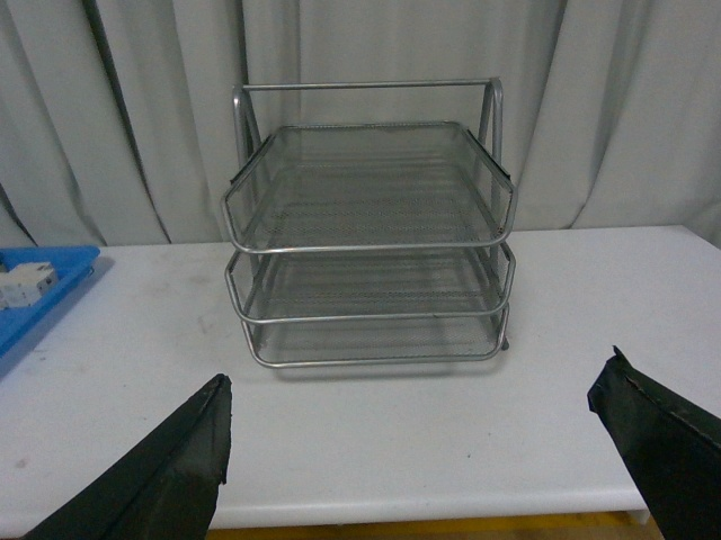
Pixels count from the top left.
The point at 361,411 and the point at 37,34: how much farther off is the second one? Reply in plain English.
Approximately 5.1 in.
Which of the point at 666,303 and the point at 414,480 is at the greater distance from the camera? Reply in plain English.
The point at 666,303 is farther.
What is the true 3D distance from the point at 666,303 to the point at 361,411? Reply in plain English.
Approximately 16.8 in.
